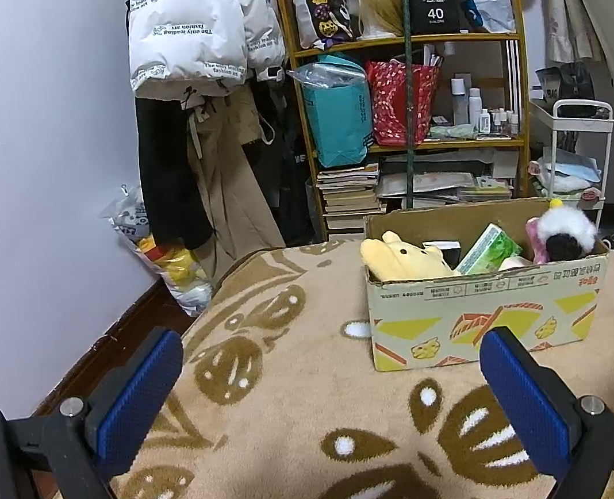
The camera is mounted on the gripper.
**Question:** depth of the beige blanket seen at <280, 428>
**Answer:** About 306 millimeters

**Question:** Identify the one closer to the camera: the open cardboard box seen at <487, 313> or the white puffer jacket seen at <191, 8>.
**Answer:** The open cardboard box

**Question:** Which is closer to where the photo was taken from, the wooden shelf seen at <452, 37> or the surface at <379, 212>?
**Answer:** The wooden shelf seen at <452, 37>

